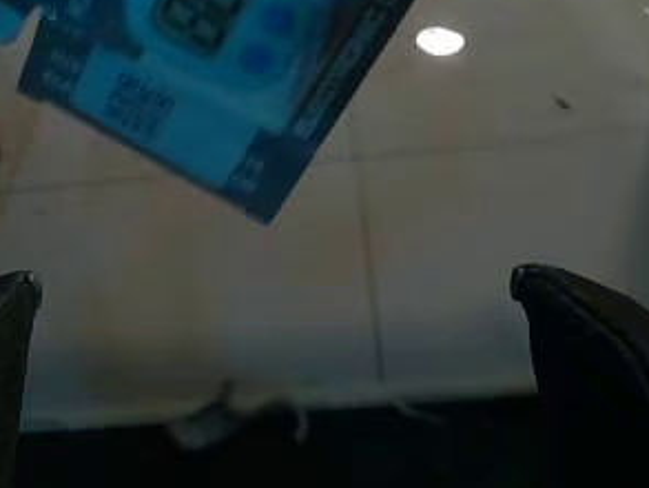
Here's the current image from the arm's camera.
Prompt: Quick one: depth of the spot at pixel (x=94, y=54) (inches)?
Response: 8.3

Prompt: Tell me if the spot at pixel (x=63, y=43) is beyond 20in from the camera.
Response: no

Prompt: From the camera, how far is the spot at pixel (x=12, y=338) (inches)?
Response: 3.9

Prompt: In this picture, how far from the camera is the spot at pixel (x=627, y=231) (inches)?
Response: 43.0

